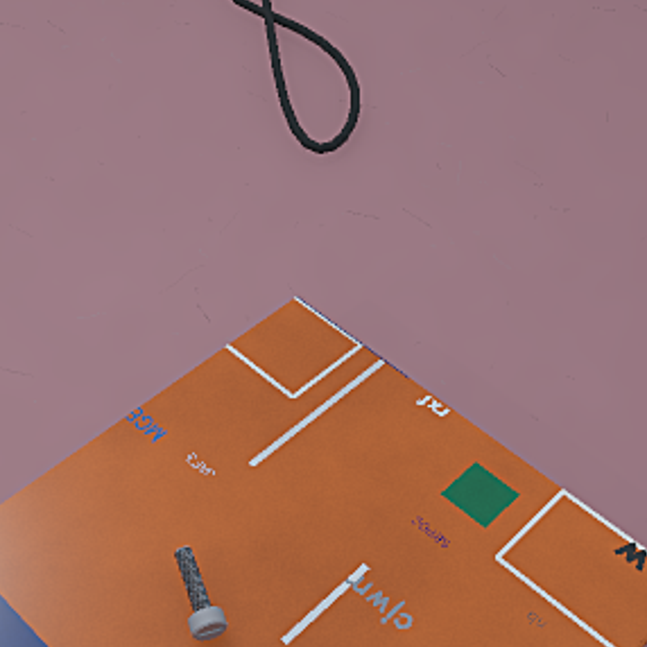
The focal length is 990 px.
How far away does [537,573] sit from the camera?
0.891 ft

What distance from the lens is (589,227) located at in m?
0.406

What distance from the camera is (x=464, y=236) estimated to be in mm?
397

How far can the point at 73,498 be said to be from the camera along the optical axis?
10.87 inches

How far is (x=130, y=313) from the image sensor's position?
356 mm

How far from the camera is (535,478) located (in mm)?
294

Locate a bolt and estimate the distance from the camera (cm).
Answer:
(204, 614), 24.5 cm

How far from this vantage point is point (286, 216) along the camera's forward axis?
1.305ft

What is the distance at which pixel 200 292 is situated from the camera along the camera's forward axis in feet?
1.198

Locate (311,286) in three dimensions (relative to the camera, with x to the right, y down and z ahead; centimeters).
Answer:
(-0.5, -1.4, 37.2)
